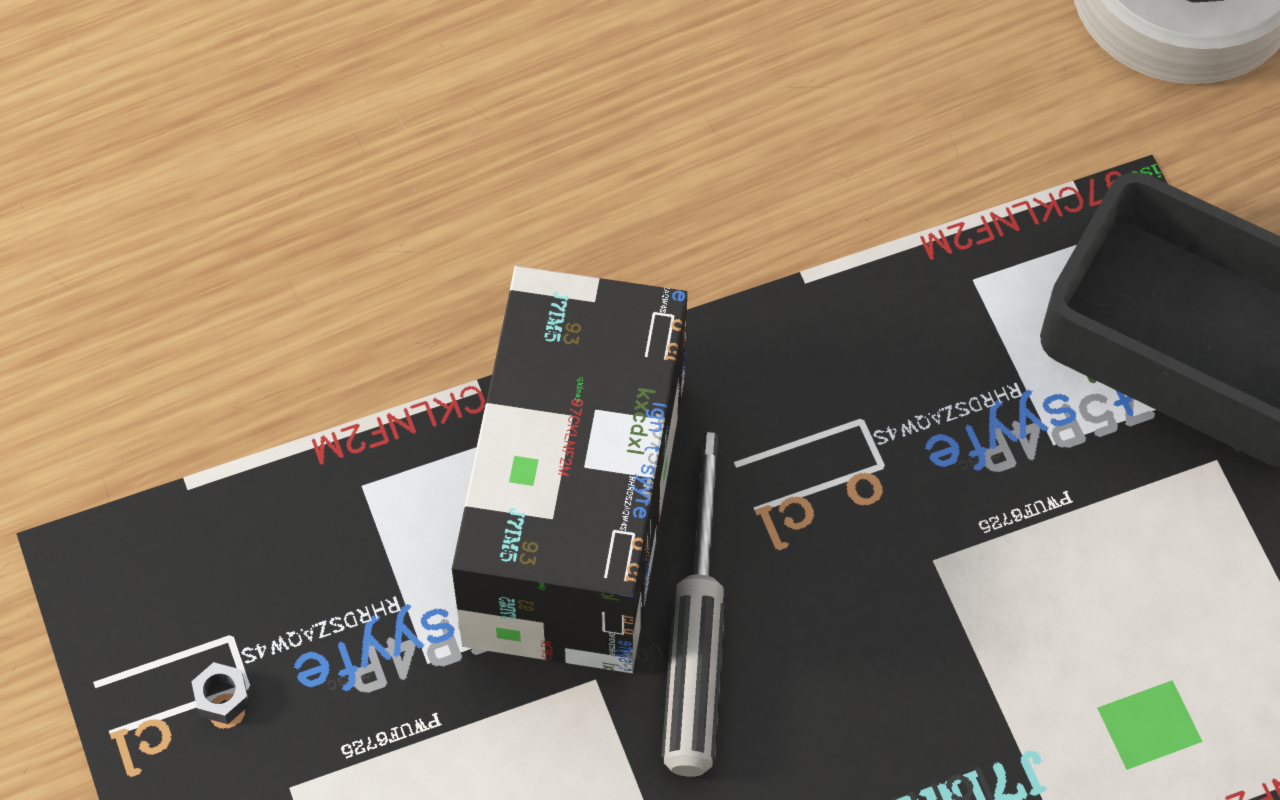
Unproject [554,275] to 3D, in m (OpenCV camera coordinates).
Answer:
(-0.033, -0.048, 1.118)

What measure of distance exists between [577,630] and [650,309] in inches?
4.90

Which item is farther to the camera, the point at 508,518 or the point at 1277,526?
the point at 1277,526

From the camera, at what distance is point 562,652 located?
1.121 meters

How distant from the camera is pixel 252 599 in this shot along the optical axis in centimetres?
114.3

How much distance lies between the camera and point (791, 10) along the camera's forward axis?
126.7cm

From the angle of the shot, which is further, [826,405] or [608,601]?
[826,405]

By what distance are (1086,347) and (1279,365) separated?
83 mm

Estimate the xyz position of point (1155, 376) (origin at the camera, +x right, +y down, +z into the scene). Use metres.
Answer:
(0.204, -0.009, 1.160)

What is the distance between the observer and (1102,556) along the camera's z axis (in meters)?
1.153

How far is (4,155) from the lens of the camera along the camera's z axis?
123.3 cm

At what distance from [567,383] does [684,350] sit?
0.074 metres

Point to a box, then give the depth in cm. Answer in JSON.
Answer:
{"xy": [571, 469], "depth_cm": 108.2}

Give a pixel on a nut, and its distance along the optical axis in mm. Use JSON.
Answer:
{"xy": [211, 680], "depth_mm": 1121}

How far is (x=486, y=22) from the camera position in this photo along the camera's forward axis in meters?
1.263

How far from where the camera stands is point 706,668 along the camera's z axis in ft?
3.644

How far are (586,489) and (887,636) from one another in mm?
143

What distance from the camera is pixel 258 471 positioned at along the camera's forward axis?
1167 mm
